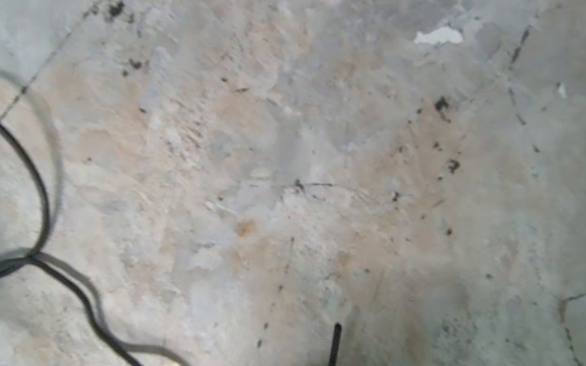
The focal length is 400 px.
What's the 3D distance point (x=155, y=158) to point (x=427, y=294)? Measure in cm. Answer: 7.7 cm
Taking 6 cm as the threshold, is point (x=78, y=16) beyond it from the camera? (Y/N) Answer: Y
How far back from the lens is point (x=87, y=82)? Measure in cm. Answer: 11.1 cm
What's the distance to point (x=155, y=158) from the camera position? Measure in cm. Answer: 10.7 cm
Checking: how far is point (x=544, y=248) from my camera right now? Measure in cm. Answer: 9.5 cm
Need depth of point (x=538, y=270) from the camera. Measure in cm. Answer: 9.4 cm
